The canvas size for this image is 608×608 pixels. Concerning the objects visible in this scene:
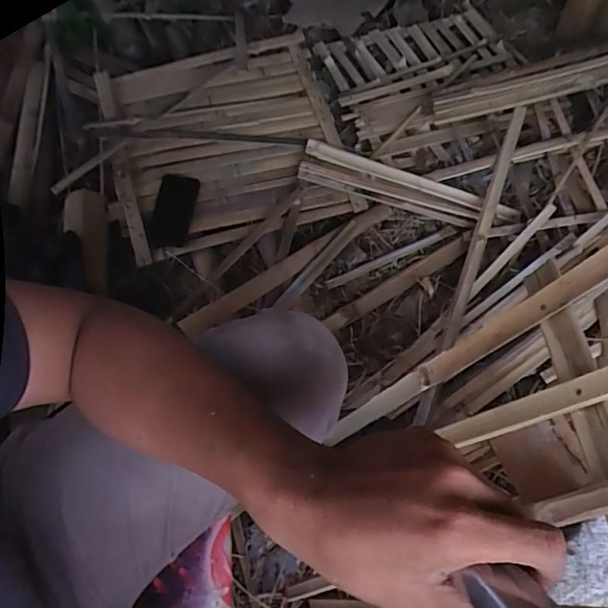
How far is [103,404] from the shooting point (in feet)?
1.127

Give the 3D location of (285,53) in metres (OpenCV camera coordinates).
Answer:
(-0.043, -0.594, 1.150)

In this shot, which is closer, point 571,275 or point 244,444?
point 244,444

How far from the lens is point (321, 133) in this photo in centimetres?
109.3

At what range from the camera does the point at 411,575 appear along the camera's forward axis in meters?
0.227

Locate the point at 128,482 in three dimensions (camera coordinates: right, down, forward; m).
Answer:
(-0.139, 0.141, 0.382)

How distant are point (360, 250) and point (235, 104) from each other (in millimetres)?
434

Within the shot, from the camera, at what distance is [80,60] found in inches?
46.05

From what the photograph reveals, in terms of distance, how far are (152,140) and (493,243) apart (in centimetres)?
74.8

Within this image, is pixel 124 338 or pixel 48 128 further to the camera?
pixel 48 128

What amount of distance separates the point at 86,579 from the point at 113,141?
2.851 feet

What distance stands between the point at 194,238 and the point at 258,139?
26.8 centimetres

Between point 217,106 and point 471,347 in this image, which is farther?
point 217,106

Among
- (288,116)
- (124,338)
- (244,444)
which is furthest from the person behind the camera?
(288,116)

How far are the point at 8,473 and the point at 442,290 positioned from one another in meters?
0.790

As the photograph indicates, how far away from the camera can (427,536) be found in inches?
8.50

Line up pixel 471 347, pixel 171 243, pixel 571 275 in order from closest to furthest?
pixel 571 275, pixel 471 347, pixel 171 243

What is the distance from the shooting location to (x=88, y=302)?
37.2cm

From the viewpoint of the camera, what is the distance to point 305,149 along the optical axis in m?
1.047

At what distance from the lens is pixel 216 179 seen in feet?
3.458

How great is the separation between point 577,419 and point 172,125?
0.970 metres

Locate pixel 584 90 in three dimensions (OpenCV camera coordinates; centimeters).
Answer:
(64.4, -48.9, 111.2)

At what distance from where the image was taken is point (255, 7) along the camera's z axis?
4.600 ft
